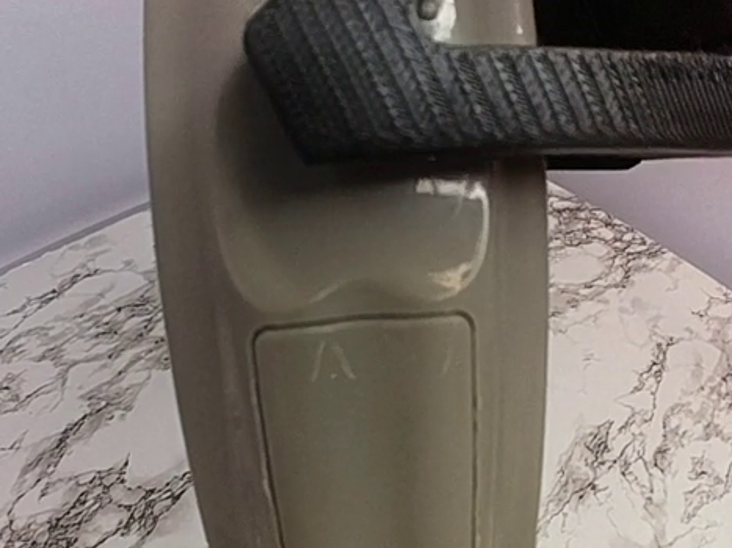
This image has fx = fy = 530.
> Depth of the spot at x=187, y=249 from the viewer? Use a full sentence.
The spot at x=187, y=249 has a depth from the camera of 5.7 centimeters.
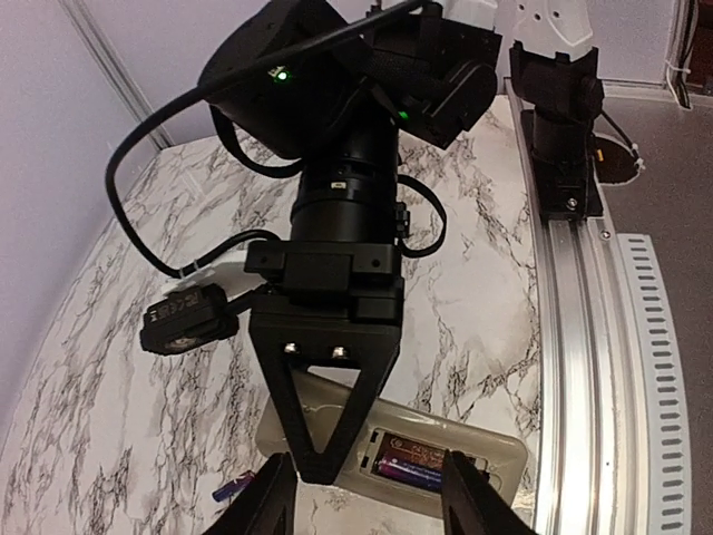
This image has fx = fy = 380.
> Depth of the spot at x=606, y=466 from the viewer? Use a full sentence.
The spot at x=606, y=466 has a depth from the camera of 20.9 centimeters.
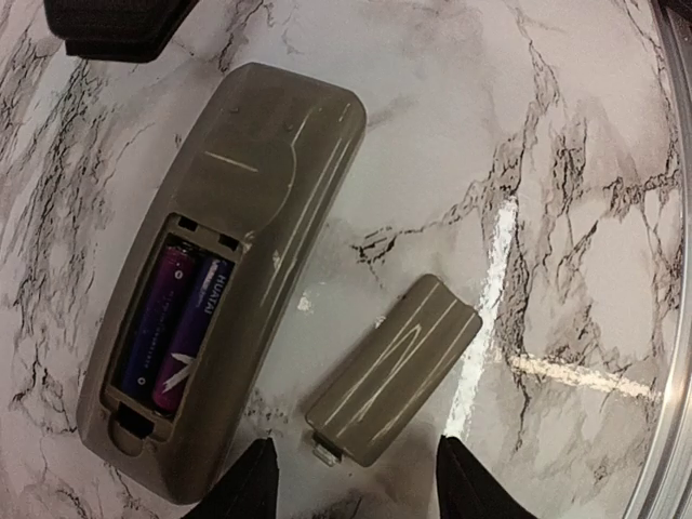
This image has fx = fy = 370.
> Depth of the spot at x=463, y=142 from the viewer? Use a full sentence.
The spot at x=463, y=142 has a depth from the camera of 11.4 centimeters.
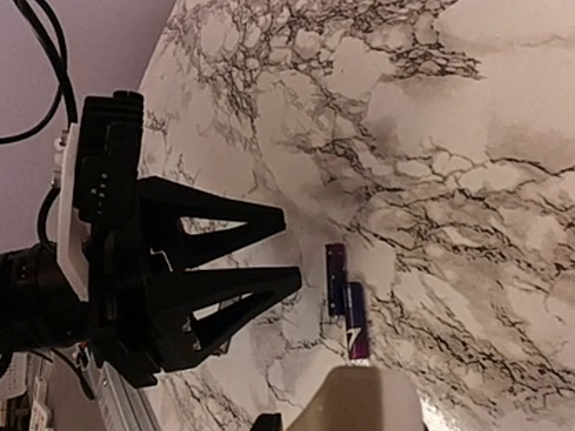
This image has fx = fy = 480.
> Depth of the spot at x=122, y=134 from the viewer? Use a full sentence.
The spot at x=122, y=134 has a depth from the camera of 16.2 centimeters.
